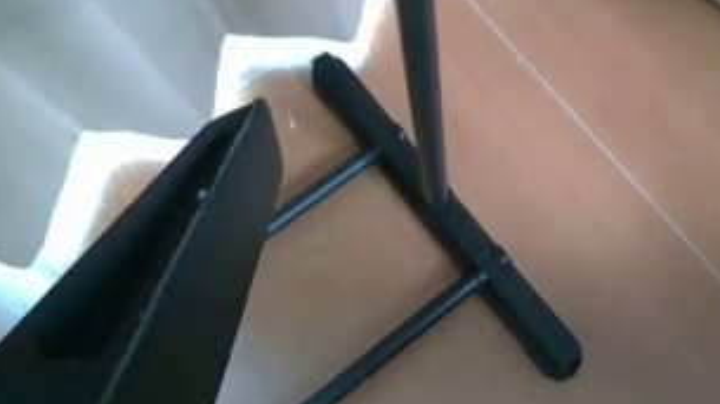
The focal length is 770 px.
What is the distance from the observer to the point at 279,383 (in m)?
0.753

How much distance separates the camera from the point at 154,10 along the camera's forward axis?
68.5 cm

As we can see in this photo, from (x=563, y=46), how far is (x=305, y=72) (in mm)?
284

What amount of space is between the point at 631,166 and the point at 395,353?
30.7cm

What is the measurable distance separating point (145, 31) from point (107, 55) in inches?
1.41

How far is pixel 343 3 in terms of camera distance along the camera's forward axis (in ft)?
2.526

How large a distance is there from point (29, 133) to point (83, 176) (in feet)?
0.317

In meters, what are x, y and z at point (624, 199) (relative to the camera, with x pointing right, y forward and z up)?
(0.272, 0.764, 0.002)

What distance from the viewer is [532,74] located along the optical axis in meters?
0.825

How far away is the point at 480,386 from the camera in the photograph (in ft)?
2.378

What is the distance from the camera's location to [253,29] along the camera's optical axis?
0.824 metres

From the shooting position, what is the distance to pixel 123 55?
2.201 ft

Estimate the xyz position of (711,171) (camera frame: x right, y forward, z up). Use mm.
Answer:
(369, 762, 32)

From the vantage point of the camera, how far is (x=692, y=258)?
2.411 ft

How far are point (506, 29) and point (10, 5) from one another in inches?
18.92

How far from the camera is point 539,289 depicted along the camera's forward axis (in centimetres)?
74.6

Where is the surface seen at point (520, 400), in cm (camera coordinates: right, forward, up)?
(15.0, 71.5, -18.4)

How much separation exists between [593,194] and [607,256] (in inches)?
2.61
